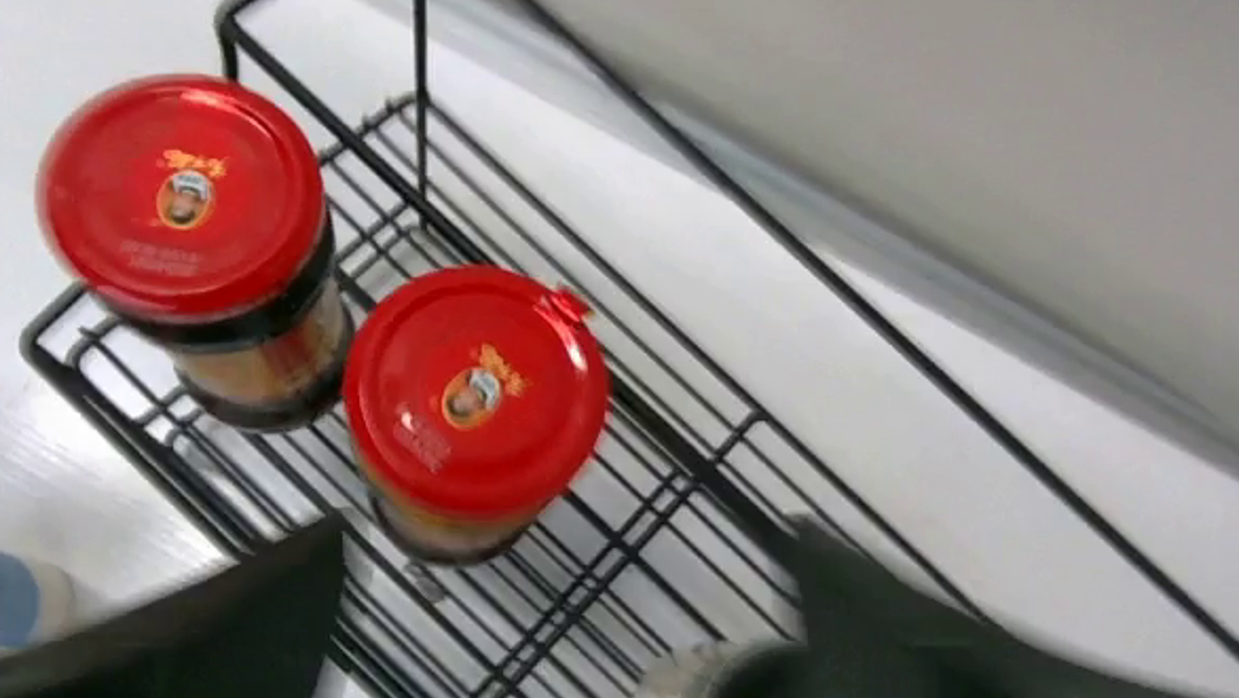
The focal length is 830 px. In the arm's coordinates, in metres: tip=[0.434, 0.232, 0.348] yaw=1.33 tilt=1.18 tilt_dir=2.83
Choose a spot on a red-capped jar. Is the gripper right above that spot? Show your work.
Red-capped jar: pixel (182, 201)
Going straight down, the gripper lands at: (488, 631)
Error right in the image ≈ -0.092 m
Error up in the image ≈ 0.086 m
Image right, in the arm's axes = (cos(yaw), sin(yaw)) = (cos(1.33), sin(1.33)) = (0.238, 0.971)
Image up, in the arm's axes = (-sin(yaw), cos(yaw)) = (-0.971, 0.238)
Move = error right · image right + error up · image up = -0.092 · (0.238, 0.971) + 0.086 · (-0.971, 0.238) = (-0.105, -0.069) m
New position = tip + move = (0.434, 0.232) + (-0.105, -0.069) = (0.329, 0.163) m
Distance to move = √((-0.105)² + (-0.069)²) = 0.126 m
Lined up (within 0.02 m)? 0.126 ≥ 0.02, so no
